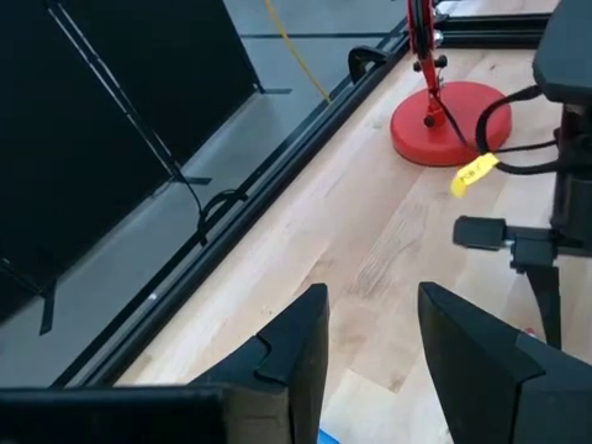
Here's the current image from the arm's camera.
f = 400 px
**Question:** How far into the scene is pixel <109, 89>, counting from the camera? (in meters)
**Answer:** 2.03m.

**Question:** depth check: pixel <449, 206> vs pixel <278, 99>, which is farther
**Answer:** Pixel <278, 99>.

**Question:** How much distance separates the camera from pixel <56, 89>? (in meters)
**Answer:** 1.85m.

